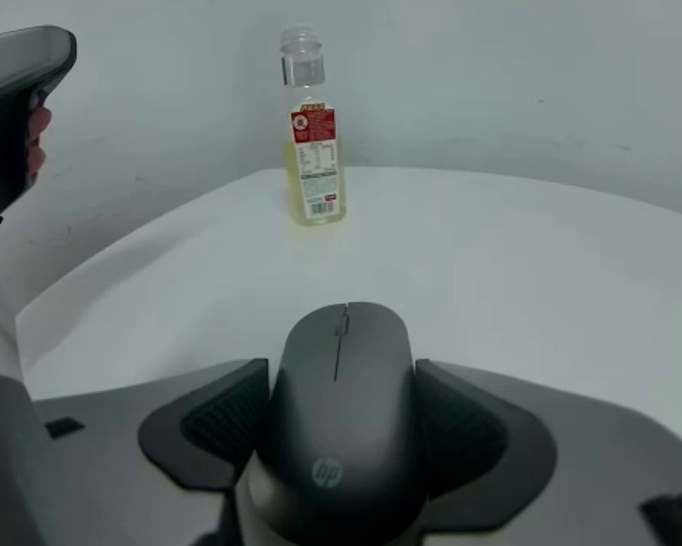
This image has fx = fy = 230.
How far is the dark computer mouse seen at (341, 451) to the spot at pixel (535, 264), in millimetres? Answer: About 223 millimetres.
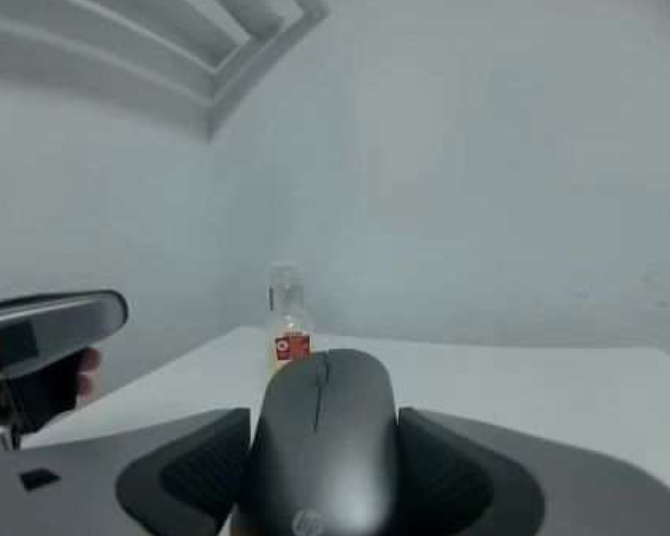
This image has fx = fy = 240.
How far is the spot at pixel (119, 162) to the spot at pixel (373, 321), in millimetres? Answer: About 958 millimetres.
